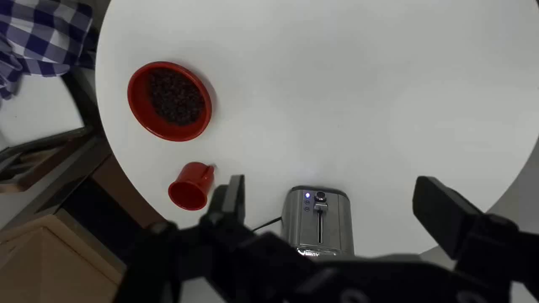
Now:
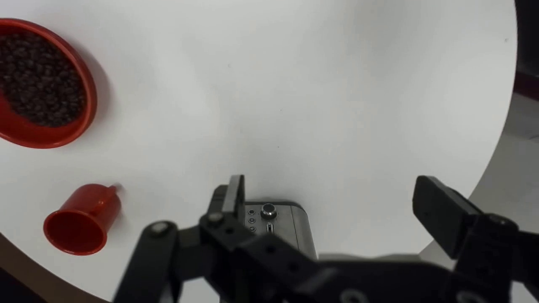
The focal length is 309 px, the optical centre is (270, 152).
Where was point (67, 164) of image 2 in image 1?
[183, 148]
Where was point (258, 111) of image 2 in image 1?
[320, 125]
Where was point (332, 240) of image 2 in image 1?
[369, 221]
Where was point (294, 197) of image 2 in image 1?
[342, 187]
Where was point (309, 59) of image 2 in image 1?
[363, 92]
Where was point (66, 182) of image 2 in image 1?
[182, 160]
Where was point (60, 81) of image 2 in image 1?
[188, 99]
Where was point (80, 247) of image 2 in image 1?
[190, 205]
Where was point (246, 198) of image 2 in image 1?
[305, 184]
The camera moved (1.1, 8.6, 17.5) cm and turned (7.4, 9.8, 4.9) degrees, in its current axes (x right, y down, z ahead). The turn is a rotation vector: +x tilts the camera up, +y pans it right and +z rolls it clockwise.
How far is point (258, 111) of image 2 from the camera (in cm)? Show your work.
In image 1: (320, 125)
Lens distortion: small
With the camera's turn undone = (320, 125) rotated by (-7.4, -9.8, -4.9) degrees = (266, 163)
Parallax in y = 163 - 111 = 52 px
Pixels from centre = 163 - 152 = 11 px
Depth = (focal length * move down - pixels from centre * move ahead) / parallax = (309 * 8.6 - 11 * 17.5) / 52 = (2657.4 - 192.5) / 52 = 2464.9 / 52 = 47.4 cm
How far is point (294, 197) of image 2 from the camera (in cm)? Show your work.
In image 1: (342, 187)
Lens distortion: small
With the camera's turn undone = (342, 187) rotated by (-7.4, -9.8, -4.9) degrees = (293, 223)
Parallax in y = 223 - 197 = 26 px
Pixels from centre = 223 - 152 = 71 px
Depth = (focal length * move down - pixels from centre * move ahead) / parallax = (309 * 8.6 - 71 * 17.5) / 26 = (2657.4 - 1242.5) / 26 = 1414.9 / 26 = 54.4 cm
